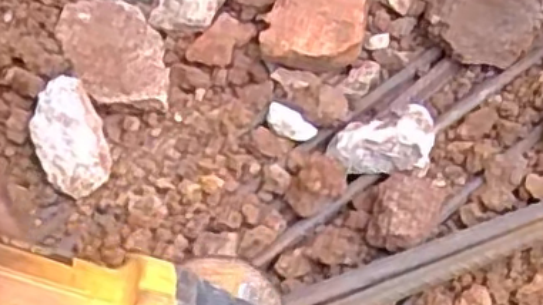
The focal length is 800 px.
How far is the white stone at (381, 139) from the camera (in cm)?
58.0
